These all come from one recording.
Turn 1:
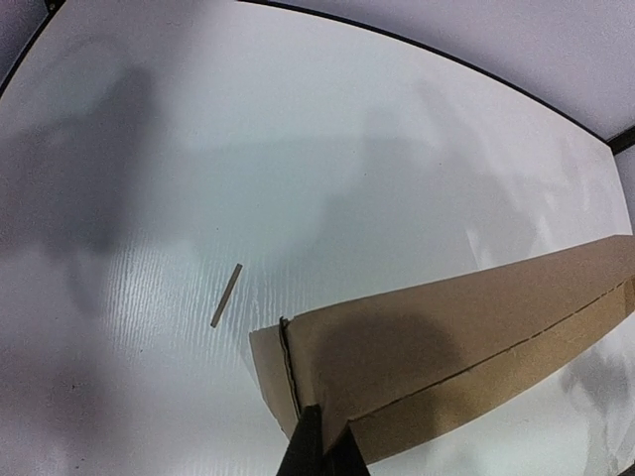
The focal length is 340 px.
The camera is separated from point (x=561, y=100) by 20 inches.
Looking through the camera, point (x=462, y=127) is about 16 inches away.
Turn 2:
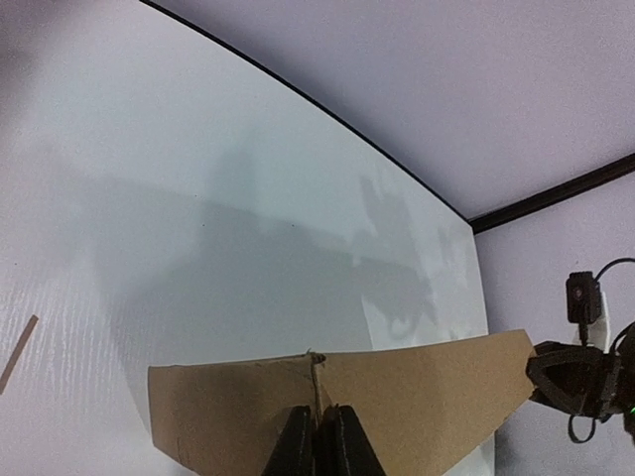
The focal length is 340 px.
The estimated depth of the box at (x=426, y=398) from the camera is 5 inches.
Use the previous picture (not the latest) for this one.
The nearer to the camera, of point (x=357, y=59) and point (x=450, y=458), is point (x=450, y=458).
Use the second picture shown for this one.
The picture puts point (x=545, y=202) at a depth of 27 inches.
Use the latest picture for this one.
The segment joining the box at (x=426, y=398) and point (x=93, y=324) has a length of 8 inches.
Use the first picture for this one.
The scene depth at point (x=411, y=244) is 13 inches.
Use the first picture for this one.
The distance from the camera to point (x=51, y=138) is 11 inches.
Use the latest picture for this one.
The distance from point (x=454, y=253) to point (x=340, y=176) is 13 inches.
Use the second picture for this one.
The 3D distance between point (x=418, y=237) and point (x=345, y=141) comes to 8 inches.
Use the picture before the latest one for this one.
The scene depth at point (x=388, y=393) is 4 inches.
